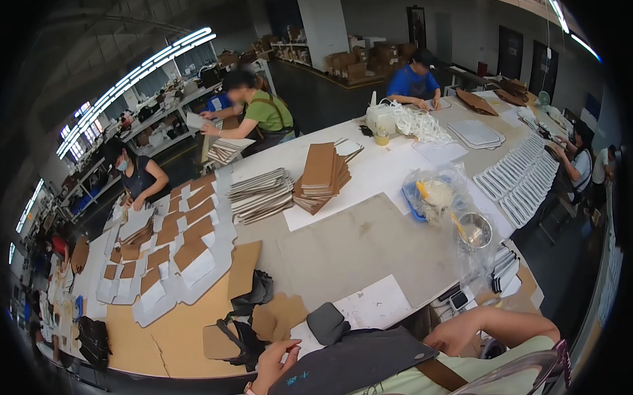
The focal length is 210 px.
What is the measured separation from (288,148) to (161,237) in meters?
1.020

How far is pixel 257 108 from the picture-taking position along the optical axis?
1.257 meters

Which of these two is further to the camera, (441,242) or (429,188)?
(429,188)

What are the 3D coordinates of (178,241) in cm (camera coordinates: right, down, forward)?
(-76.7, 24.6, 96.4)

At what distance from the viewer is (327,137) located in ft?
4.422

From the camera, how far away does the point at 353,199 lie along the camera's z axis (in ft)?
3.156

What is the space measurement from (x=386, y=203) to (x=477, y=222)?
427mm

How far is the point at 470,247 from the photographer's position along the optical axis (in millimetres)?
568

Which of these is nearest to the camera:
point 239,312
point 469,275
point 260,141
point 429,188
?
point 469,275

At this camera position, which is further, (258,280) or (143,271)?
(143,271)

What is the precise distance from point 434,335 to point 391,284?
0.424 m

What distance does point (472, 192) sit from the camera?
2.809 feet

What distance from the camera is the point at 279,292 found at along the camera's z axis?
73.1 cm

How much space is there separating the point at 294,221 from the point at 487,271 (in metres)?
0.845

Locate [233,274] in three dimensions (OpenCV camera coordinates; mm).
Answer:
(-335, 311, 761)

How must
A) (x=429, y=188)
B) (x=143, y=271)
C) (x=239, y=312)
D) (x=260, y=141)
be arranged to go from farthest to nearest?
(x=260, y=141) → (x=143, y=271) → (x=429, y=188) → (x=239, y=312)

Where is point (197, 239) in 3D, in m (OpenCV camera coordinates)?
(-0.620, 0.218, 0.957)

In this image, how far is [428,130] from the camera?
45.13 inches

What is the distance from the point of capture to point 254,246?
0.851 m

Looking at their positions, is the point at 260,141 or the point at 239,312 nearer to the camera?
the point at 239,312

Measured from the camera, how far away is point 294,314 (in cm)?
65.1

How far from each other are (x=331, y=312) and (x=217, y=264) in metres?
0.549

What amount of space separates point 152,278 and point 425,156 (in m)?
1.688
